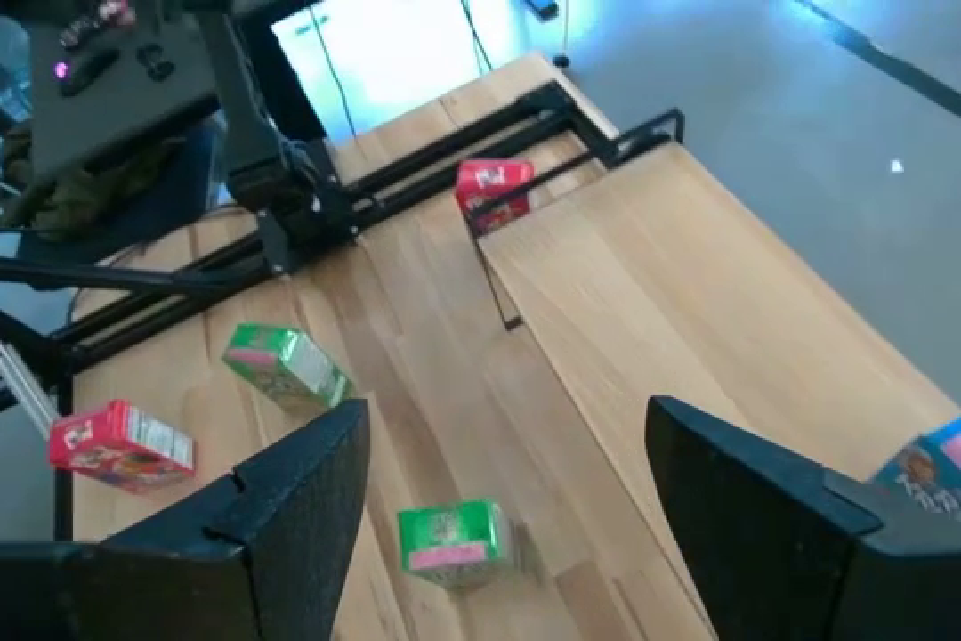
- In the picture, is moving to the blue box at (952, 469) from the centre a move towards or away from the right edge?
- towards
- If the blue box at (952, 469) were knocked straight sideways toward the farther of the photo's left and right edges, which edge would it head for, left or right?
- left
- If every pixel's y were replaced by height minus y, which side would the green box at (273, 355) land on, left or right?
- left
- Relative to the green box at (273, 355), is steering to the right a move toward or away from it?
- away from
